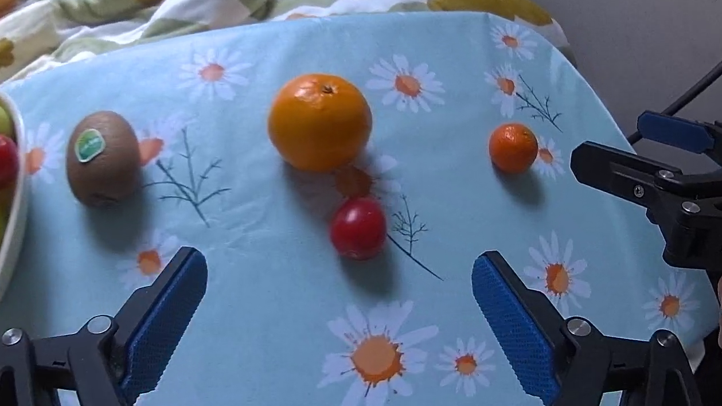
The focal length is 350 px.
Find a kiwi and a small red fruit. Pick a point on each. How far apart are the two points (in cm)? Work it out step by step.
Kiwi: at (102, 149), depth ≈ 15.9 cm
Small red fruit: at (358, 225), depth ≈ 17.4 cm
Offset across the image ≈ 14.1 cm
Depth offset = 17.4 - 15.9 = 1.5 cm
Straight-line distance = √(offset across the image² + depth offset²) = √(14.1² + 1.5²) = 14.2 cm
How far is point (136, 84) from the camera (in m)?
0.227
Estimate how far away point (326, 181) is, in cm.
21.0
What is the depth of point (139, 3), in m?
0.523
